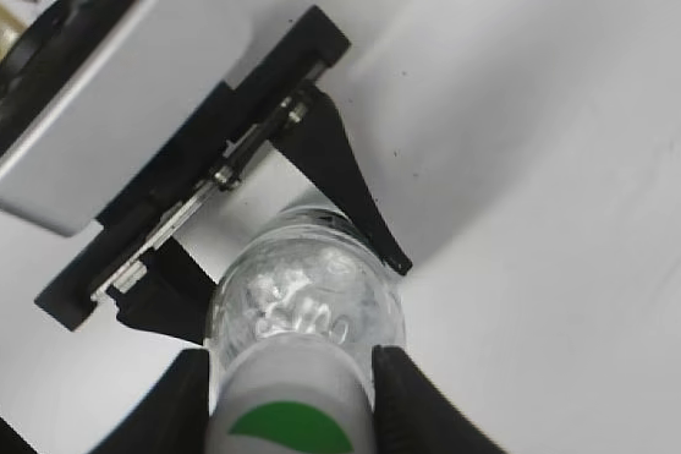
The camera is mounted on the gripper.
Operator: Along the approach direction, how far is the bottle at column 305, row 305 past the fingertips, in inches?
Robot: Something like 1.5 in.
